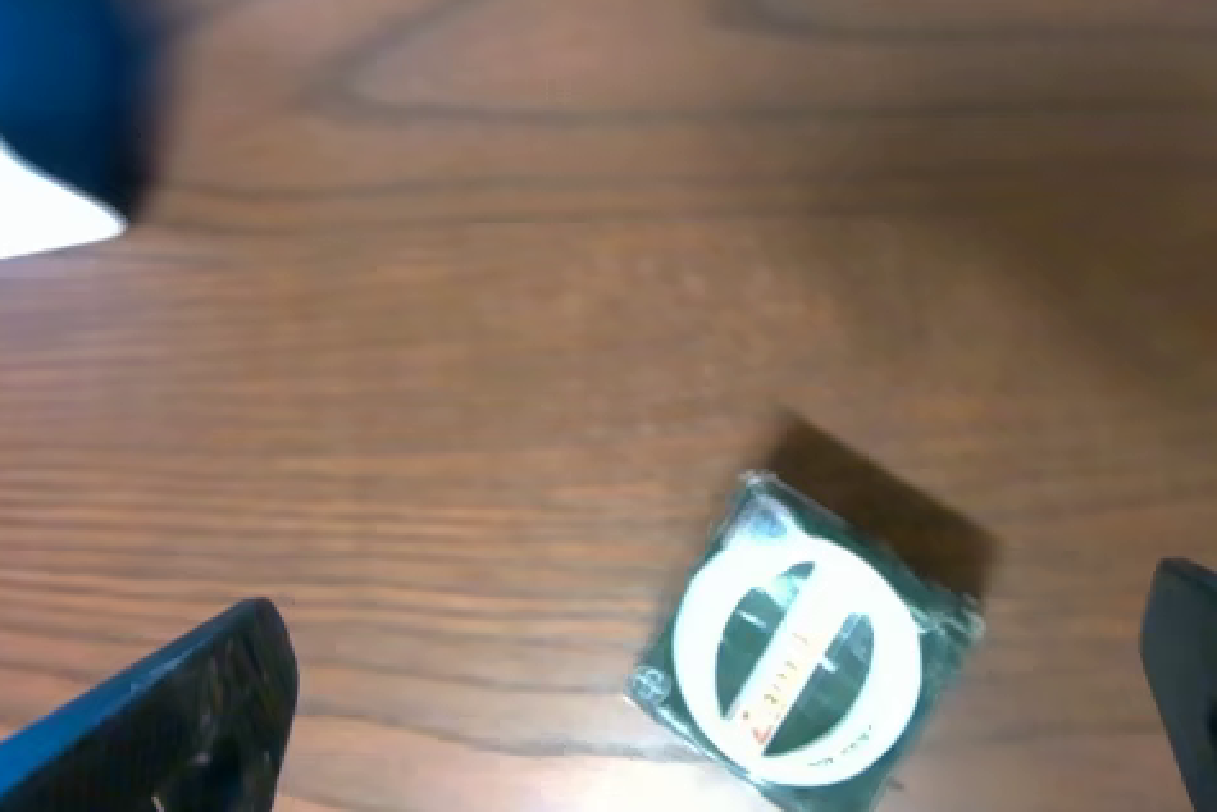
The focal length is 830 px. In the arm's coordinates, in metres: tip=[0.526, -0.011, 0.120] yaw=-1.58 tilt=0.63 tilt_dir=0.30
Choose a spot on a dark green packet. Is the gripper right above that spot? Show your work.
Dark green packet: at (821, 700)
Going straight down, the gripper lands at: (793, 576)
Error right in the picture ~ 0.006 m
Error up in the picture ~ -0.027 m
Picture right, in the arm's axes = (cos(yaw), sin(yaw)) = (cos(-1.58), sin(-1.58)) = (-0.009, -1.000)
Picture up, in the arm's axes = (-sin(yaw), cos(yaw)) = (1.000, -0.009)
Move = error right * picture right + error up * picture up = 0.006 * (-0.009, -1.000) + (-0.027) * (1.000, -0.009) = (-0.027, -0.006) m
New position = tip + move = (0.526, -0.011) + (-0.027, -0.006) = (0.499, -0.017) m
Length of the move = sqrt((-0.027)**2 + (-0.006)**2) = 0.028 m
Lined up (within 0.02 m)? 0.028 >= 0.02, so no
